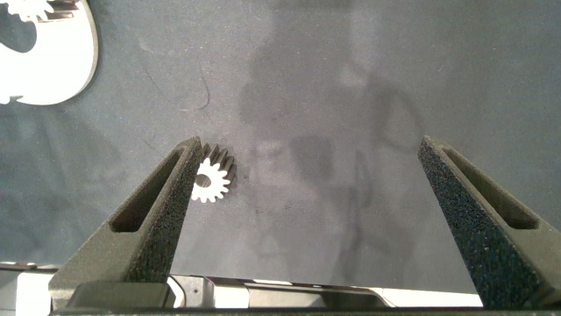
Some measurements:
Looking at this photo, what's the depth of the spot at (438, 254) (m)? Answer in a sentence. The distance from the camera to the spot at (438, 254) is 0.33 m.
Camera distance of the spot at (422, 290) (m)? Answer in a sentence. The z-distance from the camera to the spot at (422, 290) is 0.37 m.
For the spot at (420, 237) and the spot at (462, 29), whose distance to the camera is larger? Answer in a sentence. Measured from the camera, the farther of the spot at (420, 237) and the spot at (462, 29) is the spot at (420, 237).
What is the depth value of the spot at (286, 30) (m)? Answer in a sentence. In this image, the depth of the spot at (286, 30) is roughly 0.23 m.
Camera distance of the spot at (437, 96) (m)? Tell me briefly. The spot at (437, 96) is at a depth of 0.24 m.
